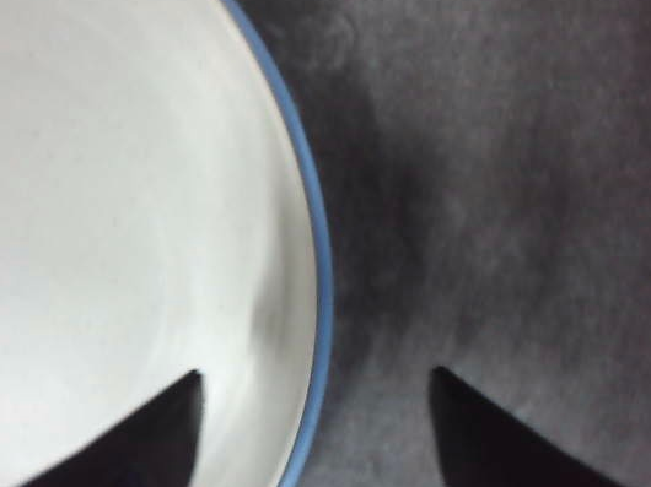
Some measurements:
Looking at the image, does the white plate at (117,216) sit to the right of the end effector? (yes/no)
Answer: no
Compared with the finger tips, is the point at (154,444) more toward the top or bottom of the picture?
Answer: bottom
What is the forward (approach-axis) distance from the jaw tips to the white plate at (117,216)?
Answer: about 1.6 inches
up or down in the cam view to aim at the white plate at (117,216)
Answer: up
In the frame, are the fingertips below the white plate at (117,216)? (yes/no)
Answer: yes
